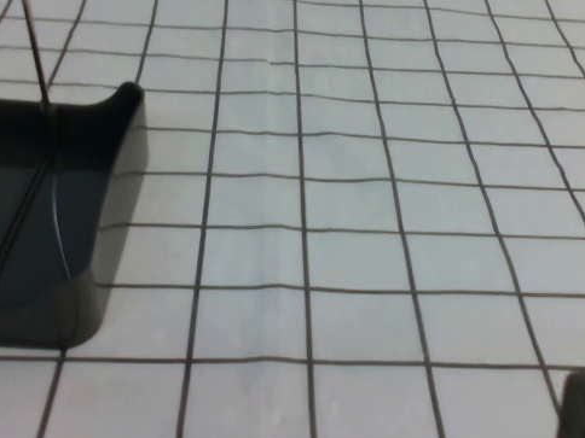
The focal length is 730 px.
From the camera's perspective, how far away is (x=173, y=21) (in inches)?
19.97

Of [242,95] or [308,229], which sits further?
[242,95]

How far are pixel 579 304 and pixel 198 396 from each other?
0.179 metres

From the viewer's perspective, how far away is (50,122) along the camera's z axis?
39.5 centimetres

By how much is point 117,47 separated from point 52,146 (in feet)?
0.365

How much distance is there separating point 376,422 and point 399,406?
13 millimetres

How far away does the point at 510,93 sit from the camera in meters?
0.471

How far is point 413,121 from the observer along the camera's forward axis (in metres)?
0.440

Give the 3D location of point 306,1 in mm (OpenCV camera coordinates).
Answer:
(10, -160, 544)

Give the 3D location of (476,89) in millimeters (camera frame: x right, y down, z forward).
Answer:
(119, -84, 472)

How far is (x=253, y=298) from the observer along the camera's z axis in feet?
1.066

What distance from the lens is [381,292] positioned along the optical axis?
33.3 cm

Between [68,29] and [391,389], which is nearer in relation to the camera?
[391,389]

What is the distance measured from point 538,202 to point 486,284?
0.075m

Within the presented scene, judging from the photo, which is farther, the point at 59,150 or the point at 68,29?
the point at 68,29

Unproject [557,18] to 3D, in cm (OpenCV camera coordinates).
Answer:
(20.2, -15.3, 55.6)

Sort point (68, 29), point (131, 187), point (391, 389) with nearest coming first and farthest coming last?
point (391, 389) < point (131, 187) < point (68, 29)

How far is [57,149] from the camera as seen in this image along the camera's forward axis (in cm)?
39.1

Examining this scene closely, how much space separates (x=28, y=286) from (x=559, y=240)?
0.253 meters

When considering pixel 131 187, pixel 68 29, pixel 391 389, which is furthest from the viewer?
pixel 68 29

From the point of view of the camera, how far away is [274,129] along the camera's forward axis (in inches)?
16.61

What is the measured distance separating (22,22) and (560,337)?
0.388 m

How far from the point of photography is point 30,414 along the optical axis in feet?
0.904
